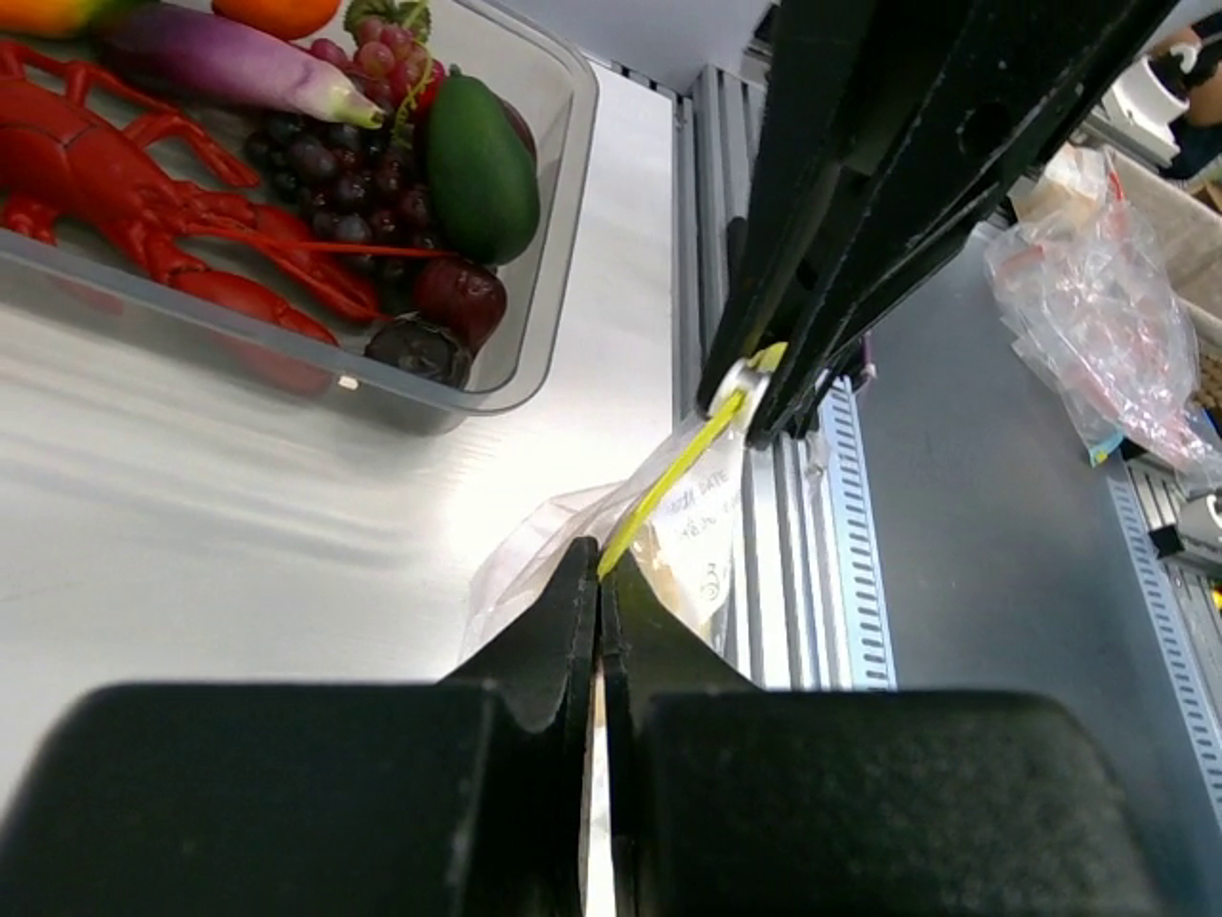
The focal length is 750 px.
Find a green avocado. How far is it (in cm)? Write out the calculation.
Location: (482, 167)
Opposite edges: (462, 75), (499, 264)
Span in pixels = sqrt((499 - 462)**2 + (264 - 75)**2) = 193 px
Physical span ~ 10.0 cm
Distance = focal length * physical span / span in pixels = 750 * 10.0 / 193 = 38.9 cm
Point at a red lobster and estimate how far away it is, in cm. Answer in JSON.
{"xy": [69, 163], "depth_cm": 34.3}
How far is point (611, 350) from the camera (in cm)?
51.1
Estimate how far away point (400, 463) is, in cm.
40.3
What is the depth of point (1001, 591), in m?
0.591
